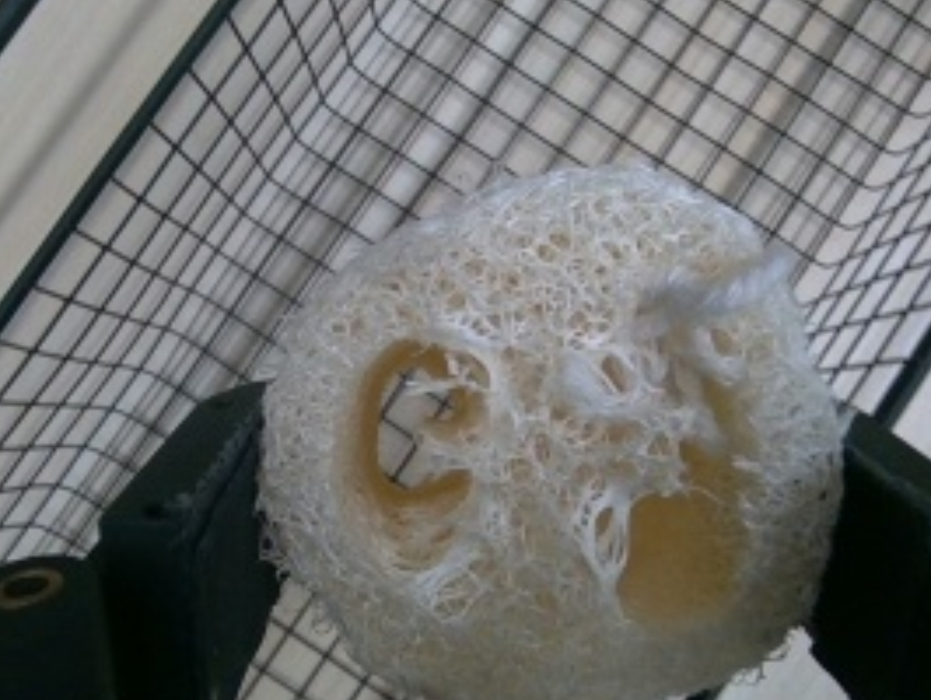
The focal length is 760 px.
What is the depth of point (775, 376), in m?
0.061
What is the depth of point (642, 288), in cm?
6.2
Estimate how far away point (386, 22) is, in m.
0.219
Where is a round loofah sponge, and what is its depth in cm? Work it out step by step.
Position in the image: (551, 481)
Edges: (276, 544), (811, 369)
Size in the image = √((811 − 276)² + (544 − 369)²) = 563 px
Actual size ≈ 4.9 cm
Depth = focal length × actual size / size in the image = 760 × 4.9 / 563 = 6.6 cm
